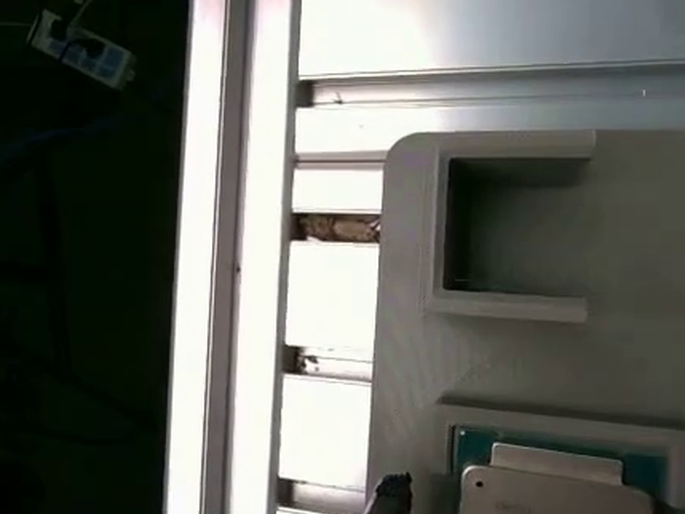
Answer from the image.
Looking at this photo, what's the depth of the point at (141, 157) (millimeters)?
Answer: ~1138 mm
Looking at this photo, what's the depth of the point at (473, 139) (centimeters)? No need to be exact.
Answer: ~15 cm
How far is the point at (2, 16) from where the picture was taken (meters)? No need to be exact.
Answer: ~1.25 m
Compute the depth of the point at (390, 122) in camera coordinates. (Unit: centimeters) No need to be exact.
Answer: ~18 cm
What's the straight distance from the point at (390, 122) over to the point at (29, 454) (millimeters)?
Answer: ~1220 mm
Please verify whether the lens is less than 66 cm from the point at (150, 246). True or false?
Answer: false
